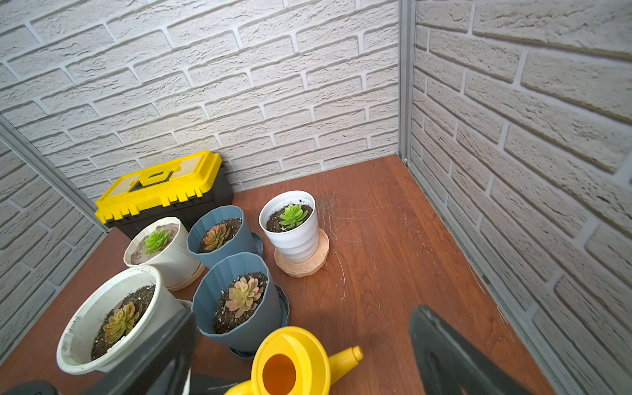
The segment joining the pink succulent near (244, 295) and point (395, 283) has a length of 29.1 cm.
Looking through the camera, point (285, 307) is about 46.1 cm away.
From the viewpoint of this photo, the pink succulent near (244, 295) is 38.7 cm away.
